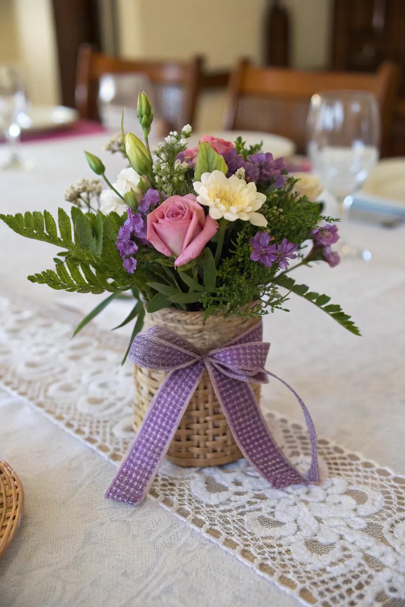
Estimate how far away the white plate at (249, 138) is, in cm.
128.4
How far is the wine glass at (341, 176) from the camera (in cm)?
95.6
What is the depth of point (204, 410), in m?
0.538
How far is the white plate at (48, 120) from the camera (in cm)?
175.9
